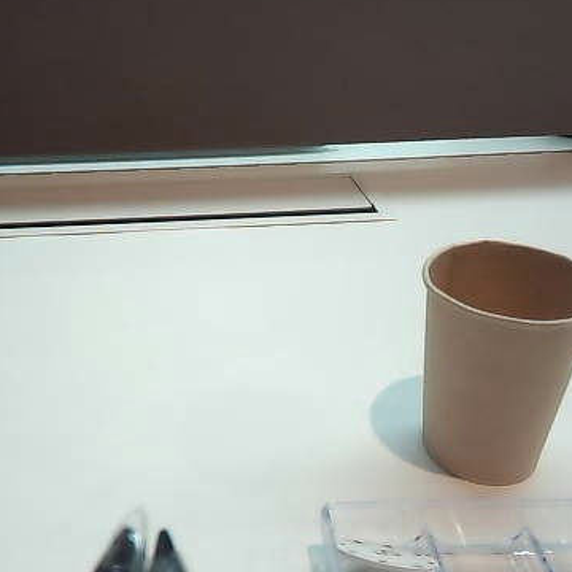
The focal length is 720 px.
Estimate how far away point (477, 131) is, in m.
0.72
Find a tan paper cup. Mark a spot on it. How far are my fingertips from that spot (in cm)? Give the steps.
Where the fingertips would meet: pixel (141, 559), depth ≈ 9.5 cm
Tan paper cup: pixel (514, 347), depth ≈ 28.9 cm
Ahead = object depth - fingertip depth = 28.9 - 9.5 = 19.4 cm
Right of the fingertips ≈ 13.0 cm
Down from the fingertips ≈ -0.7 cm
Straight-line distance = sqrt(ahead^2 + right^2 + down^2) = sqrt(19.4^2 + 13.0^2 + (-0.7)^2) = 23.4 cm
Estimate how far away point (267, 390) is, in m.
0.39
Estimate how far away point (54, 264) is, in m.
0.53
